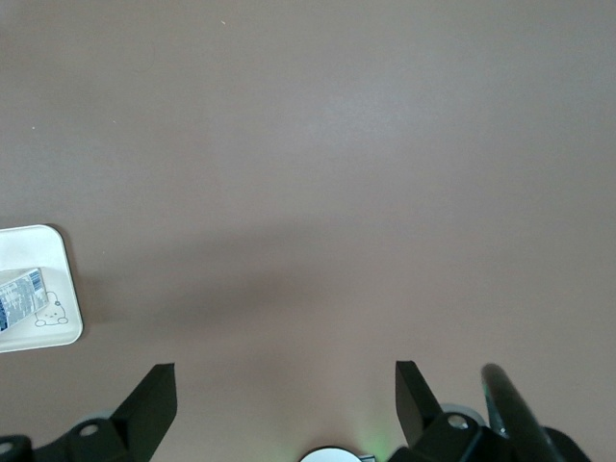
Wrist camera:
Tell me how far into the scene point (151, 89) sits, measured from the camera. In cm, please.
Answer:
60.4 centimeters
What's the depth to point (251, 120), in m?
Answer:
0.613 meters
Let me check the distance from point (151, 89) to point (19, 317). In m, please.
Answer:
0.425 meters
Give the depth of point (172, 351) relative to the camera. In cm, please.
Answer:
68.4 centimeters
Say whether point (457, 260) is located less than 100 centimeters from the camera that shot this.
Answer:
yes
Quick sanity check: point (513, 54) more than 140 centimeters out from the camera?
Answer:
no
